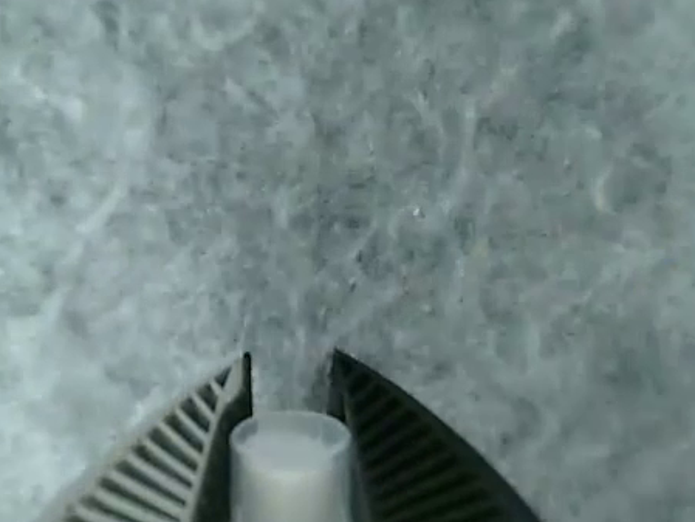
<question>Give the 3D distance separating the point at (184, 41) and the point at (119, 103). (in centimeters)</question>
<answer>1.5 centimeters</answer>
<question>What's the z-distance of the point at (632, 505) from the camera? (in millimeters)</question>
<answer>131 millimeters</answer>
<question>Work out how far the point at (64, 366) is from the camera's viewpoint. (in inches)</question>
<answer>5.0 inches</answer>
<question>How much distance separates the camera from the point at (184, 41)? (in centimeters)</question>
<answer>12.0 centimeters</answer>
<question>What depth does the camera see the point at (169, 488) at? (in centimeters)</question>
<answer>9.6 centimeters</answer>
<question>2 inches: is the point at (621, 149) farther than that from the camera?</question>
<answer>Yes</answer>
